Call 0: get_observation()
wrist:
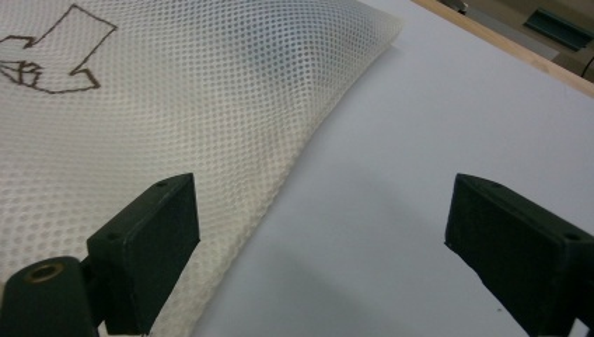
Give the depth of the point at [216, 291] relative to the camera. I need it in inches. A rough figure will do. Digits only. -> 5
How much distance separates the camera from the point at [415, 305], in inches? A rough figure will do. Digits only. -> 6
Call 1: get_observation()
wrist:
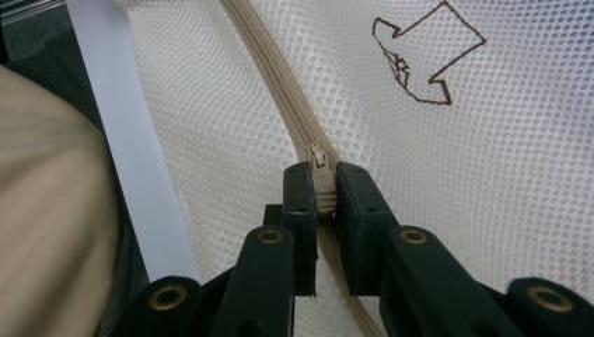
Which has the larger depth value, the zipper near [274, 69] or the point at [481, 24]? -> point at [481, 24]
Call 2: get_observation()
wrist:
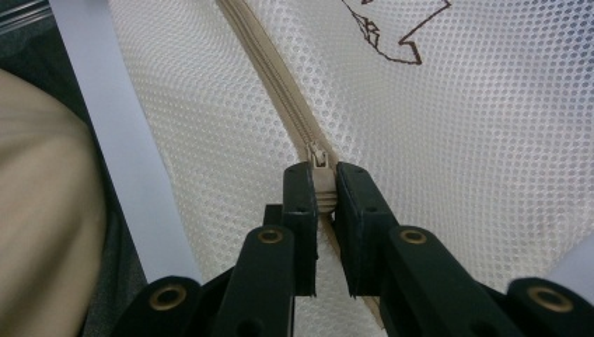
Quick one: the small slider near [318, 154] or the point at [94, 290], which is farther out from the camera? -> point at [94, 290]
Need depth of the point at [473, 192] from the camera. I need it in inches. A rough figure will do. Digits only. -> 6
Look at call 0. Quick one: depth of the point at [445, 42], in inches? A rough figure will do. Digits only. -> 12
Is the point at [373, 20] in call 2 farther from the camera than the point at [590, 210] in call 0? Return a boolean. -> False
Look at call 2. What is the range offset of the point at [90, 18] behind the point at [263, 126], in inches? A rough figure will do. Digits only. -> 3
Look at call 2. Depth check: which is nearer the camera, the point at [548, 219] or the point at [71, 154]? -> point at [548, 219]
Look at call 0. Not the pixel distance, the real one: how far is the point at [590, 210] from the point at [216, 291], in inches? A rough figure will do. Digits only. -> 10
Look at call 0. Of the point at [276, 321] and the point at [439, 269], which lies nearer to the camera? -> point at [276, 321]
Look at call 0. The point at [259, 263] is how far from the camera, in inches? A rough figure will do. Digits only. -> 5
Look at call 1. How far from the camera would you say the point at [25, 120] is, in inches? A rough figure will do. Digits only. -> 9
